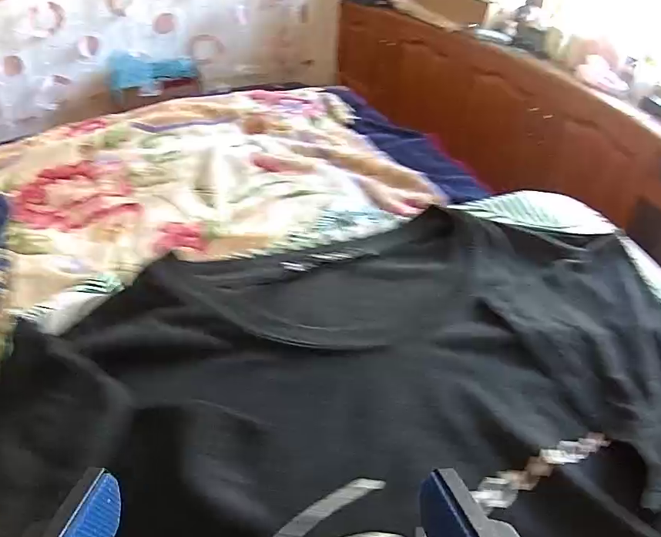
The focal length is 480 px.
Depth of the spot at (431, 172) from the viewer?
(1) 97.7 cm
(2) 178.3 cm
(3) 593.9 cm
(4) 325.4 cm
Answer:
1
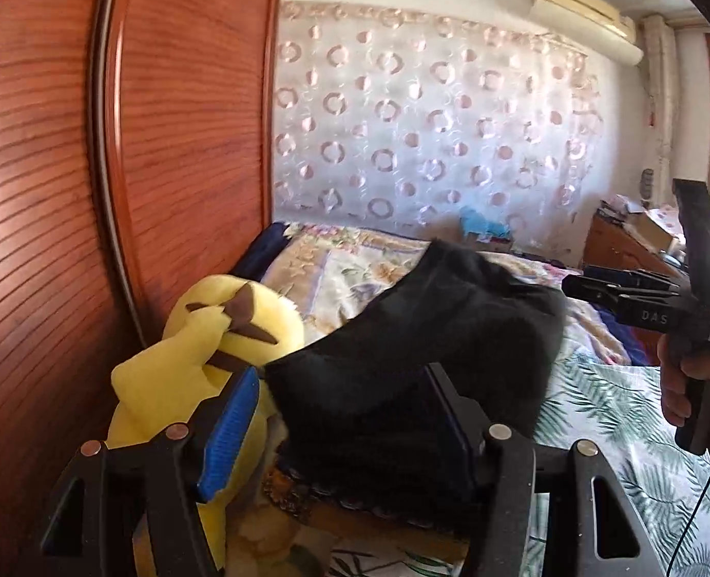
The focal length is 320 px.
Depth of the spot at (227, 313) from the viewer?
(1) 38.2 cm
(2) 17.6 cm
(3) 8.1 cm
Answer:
1
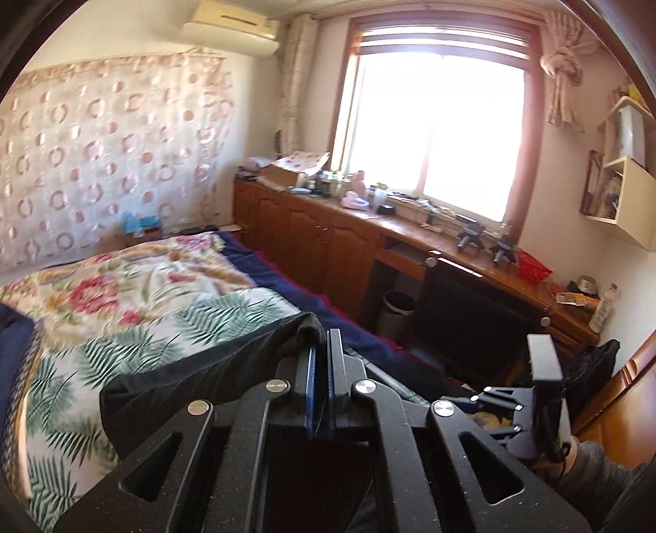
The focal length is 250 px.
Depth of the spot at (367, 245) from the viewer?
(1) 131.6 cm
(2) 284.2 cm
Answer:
1
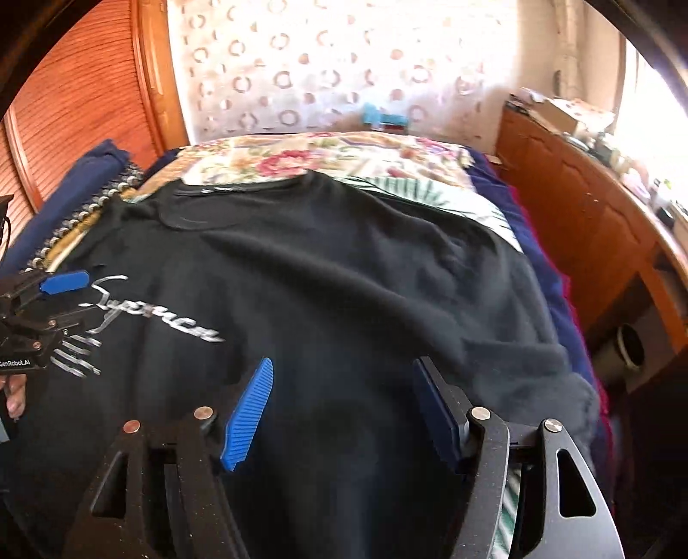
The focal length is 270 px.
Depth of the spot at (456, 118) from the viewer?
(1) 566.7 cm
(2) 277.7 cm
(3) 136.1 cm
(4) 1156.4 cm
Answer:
3
